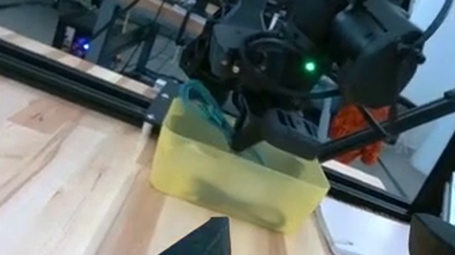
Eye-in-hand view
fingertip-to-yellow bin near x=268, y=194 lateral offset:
Left: 24 mm
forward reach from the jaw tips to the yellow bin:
319 mm
